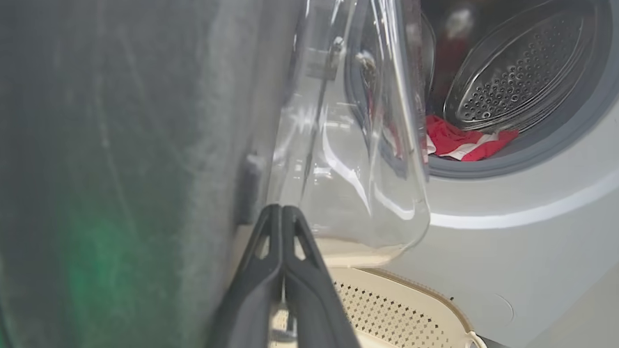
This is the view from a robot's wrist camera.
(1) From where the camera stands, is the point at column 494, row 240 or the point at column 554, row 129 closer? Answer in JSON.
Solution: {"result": "point at column 554, row 129"}
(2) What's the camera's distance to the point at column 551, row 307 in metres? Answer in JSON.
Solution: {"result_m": 0.524}
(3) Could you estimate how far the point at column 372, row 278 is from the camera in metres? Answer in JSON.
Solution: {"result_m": 0.517}
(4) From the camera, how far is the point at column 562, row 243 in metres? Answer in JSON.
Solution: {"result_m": 0.467}
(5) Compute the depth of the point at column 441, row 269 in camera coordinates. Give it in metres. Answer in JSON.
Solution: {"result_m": 0.544}
